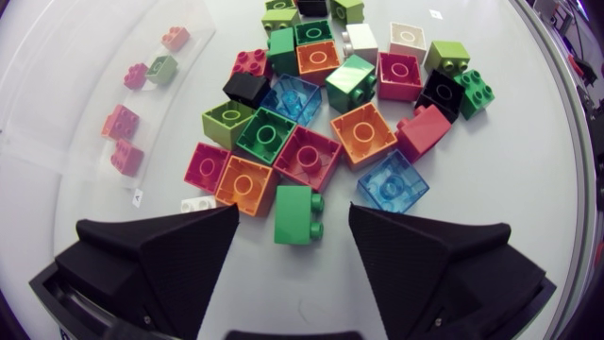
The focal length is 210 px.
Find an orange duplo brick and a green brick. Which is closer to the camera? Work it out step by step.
Orange duplo brick: at (365, 136), depth ~ 13.3 cm
Green brick: at (300, 203), depth ~ 11.1 cm
Depths: 11.1 < 13.3
Closer to the camera: green brick
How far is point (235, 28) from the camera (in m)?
0.228
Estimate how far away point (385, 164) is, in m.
0.117
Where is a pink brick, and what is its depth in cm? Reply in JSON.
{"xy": [126, 157], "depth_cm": 15.8}
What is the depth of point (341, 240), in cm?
12.7
